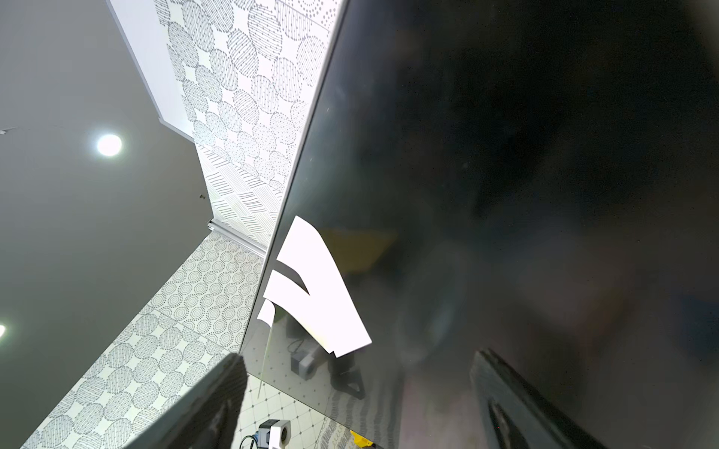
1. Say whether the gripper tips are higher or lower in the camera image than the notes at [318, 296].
Lower.
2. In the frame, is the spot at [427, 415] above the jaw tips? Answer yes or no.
No.
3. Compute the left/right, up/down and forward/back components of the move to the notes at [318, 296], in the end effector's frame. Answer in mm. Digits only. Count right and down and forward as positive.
(-26, 32, 69)
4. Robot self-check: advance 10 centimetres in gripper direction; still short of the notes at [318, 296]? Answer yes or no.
No.
